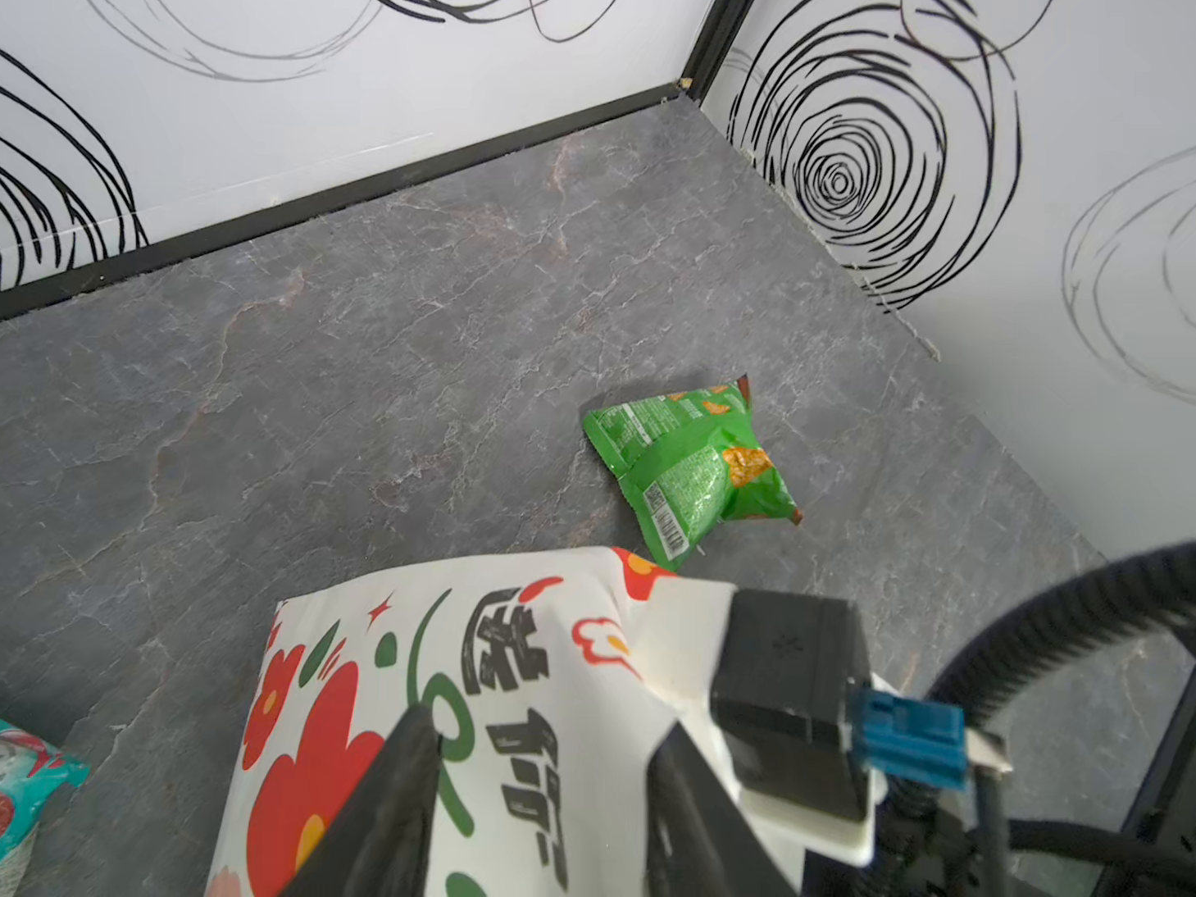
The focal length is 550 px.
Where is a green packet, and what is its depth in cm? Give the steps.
Position in the image: (679, 451)
Endpoints: (623, 495), (757, 441)
Size in the image = √((757 − 623)² + (495 − 441)²) = 144 px
Physical size ≈ 10.0 cm
Depth = focal length × physical size / size in the image = 550 × 10.0 / 144 = 38.2 cm
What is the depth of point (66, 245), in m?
0.405
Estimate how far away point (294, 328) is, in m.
0.414
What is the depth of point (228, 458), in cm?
36.5
